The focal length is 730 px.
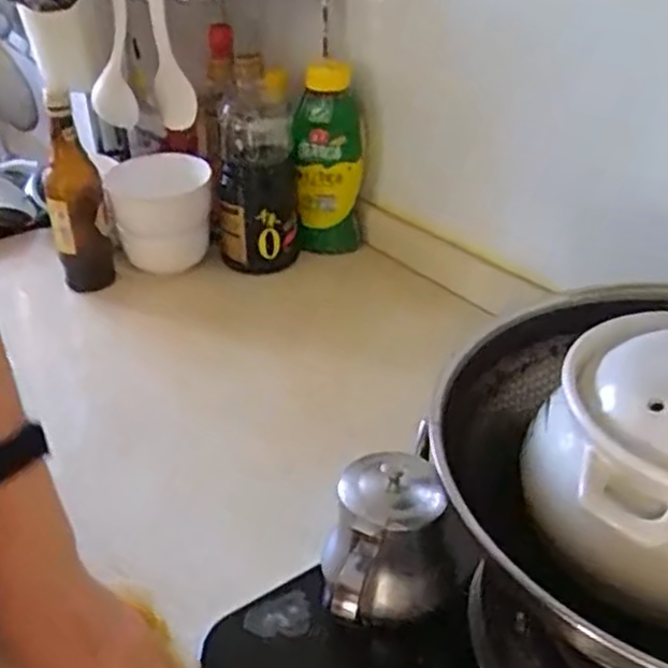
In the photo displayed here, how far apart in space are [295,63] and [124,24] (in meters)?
0.340

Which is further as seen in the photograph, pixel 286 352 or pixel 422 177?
pixel 422 177

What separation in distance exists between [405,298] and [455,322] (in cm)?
8.3

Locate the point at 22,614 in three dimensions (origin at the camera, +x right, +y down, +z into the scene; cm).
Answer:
(-17.4, 15.6, 38.8)

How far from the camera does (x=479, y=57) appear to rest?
1.082 metres

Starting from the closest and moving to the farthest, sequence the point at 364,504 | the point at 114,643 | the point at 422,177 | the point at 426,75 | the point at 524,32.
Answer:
the point at 114,643
the point at 364,504
the point at 524,32
the point at 426,75
the point at 422,177

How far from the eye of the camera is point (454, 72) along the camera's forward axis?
1.147 metres

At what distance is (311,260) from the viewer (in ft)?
3.292

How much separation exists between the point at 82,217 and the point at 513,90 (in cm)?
62.5

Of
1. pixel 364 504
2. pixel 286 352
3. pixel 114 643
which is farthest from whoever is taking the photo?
pixel 286 352

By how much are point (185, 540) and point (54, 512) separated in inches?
8.26

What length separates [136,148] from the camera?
102.0cm

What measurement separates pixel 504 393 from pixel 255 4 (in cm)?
83.6

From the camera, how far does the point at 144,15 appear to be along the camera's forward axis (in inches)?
35.17

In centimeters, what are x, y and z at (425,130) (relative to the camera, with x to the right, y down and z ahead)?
(15.7, -35.2, 130.3)

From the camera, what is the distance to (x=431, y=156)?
4.386ft

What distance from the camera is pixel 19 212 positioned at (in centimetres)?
107.3

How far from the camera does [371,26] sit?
3.948 ft

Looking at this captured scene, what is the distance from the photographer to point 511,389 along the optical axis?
565 millimetres

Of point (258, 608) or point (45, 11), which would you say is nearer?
point (258, 608)

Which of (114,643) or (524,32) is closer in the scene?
(114,643)

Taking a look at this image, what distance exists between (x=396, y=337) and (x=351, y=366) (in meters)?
0.070

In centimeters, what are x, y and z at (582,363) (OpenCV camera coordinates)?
(15.0, 1.8, 46.1)
